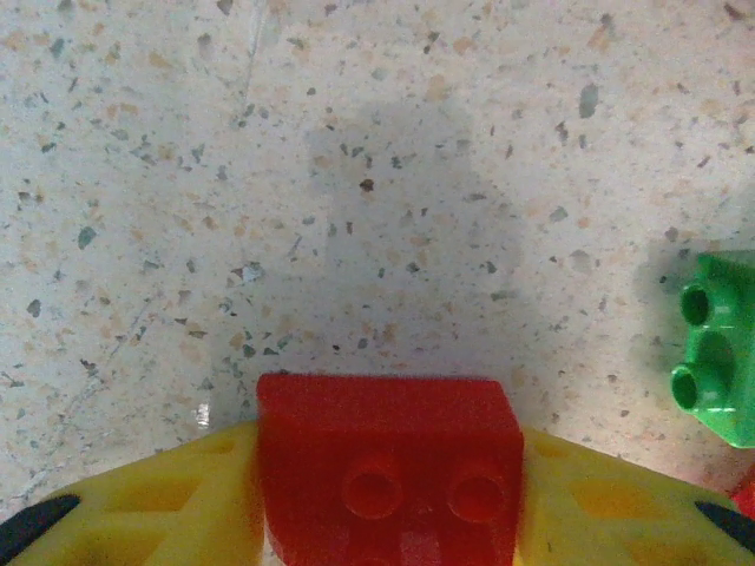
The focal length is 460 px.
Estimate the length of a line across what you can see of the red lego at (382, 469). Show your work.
Physical span ≈ 4.6 cm
Edges: (261, 469), (520, 469)
Span in the image = 520 − 261 = 259 px
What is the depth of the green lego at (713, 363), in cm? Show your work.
Physical span ≈ 3.2 cm
Edges: (713, 254), (713, 430)
Span in the image = 430 − 254 = 176 px
Depth = focal length × physical span ÷ span in the image = 460 × 3.2 ÷ 176 = 8.4 cm
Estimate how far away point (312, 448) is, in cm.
7.8
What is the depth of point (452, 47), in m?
0.08
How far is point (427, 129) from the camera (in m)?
0.08
